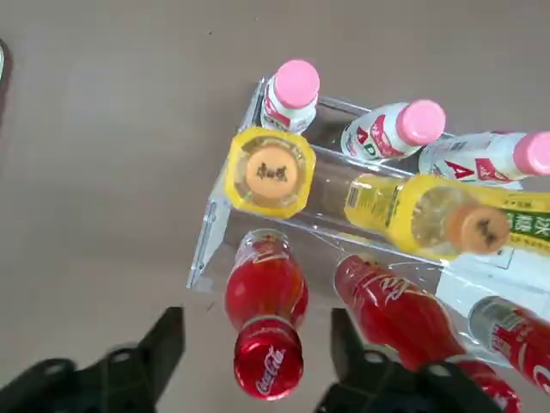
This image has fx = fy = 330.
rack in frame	yes
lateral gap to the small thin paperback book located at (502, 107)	small thin paperback book not visible
